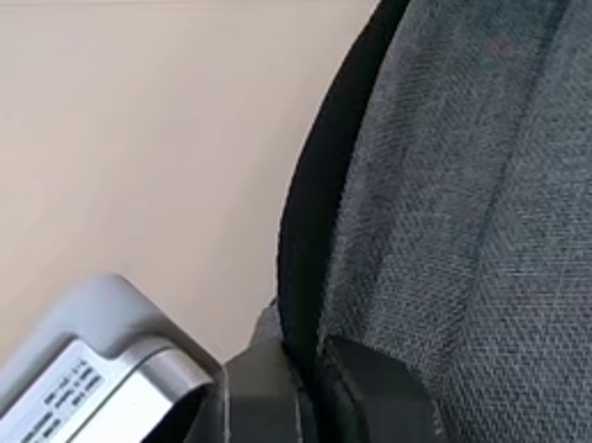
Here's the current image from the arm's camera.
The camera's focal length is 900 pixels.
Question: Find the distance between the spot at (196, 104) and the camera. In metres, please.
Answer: 0.333

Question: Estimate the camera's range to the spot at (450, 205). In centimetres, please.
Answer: 11.6

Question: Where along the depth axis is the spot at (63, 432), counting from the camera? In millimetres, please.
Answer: 124

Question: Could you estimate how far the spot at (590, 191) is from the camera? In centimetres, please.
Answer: 10.6

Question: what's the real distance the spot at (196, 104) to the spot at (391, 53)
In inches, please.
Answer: 8.0

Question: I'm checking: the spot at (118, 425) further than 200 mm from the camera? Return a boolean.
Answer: false

